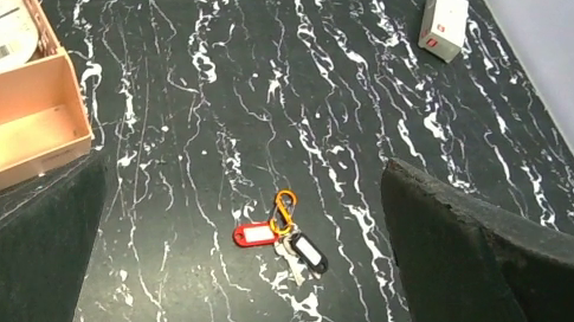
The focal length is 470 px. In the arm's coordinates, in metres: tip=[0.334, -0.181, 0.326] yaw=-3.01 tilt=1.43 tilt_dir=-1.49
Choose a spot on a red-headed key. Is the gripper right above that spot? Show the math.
Red-headed key: pixel (253, 233)
Going straight down, the gripper lands at: (128, 303)
Gap right in the image ≈ 0.114 m
Gap up in the image ≈ 0.071 m
Image right, in the arm's axes = (cos(yaw), sin(yaw)) = (cos(-3.01), sin(-3.01)) = (-0.991, -0.131)
Image up, in the arm's axes = (-sin(yaw), cos(yaw)) = (0.131, -0.991)
Move = gap right * image right + gap up * image up = 0.114 * (-0.991, -0.131) + 0.071 * (0.131, -0.991) = (-0.104, -0.085) m
New position = tip + move = (0.334, -0.181) + (-0.104, -0.085) = (0.230, -0.266) m
Distance to move = sqrt((-0.104)^2 + (-0.085)^2) = 0.134 m
Lined up (within 0.02 m)? 0.134 >= 0.02, so no
